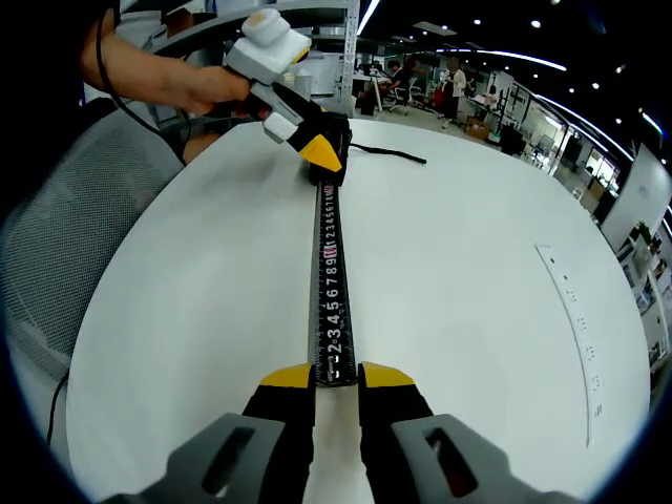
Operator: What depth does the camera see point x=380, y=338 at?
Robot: It's about 5.7 inches away.
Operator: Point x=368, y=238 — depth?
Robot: Somewhere near 8.2 inches.
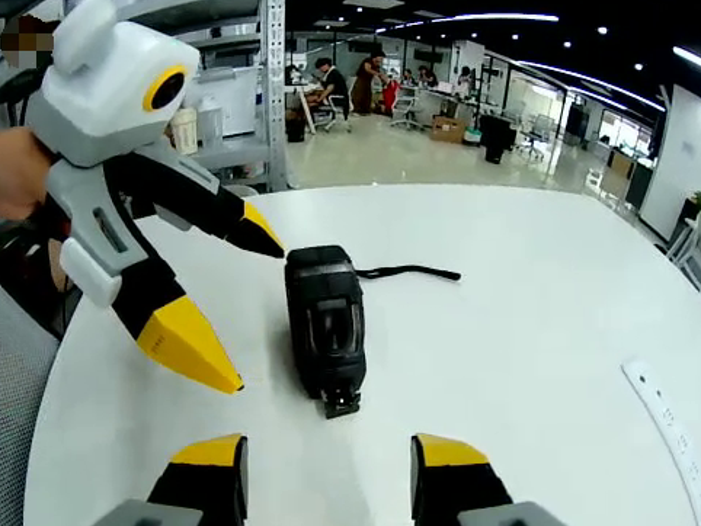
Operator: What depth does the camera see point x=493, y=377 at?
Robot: It's about 8.5 inches away.
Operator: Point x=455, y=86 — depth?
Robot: Somewhere near 171.7 inches.
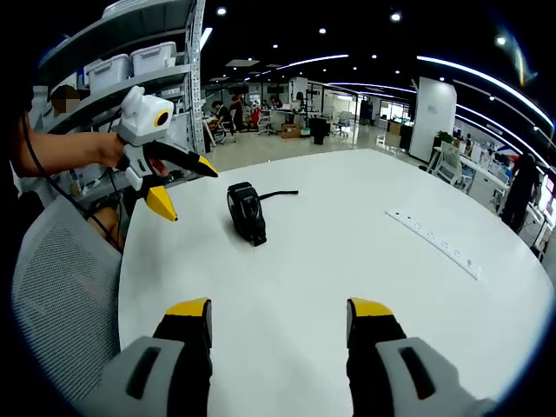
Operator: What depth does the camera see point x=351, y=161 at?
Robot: It's about 28.1 inches away.
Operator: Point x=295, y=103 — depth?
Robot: Somewhere near 183.7 inches.
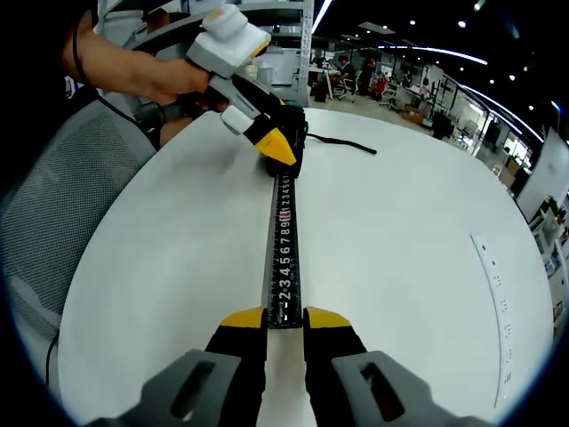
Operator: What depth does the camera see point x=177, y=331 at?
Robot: It's about 4.4 inches away.
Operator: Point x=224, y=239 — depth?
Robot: Somewhere near 6.9 inches.
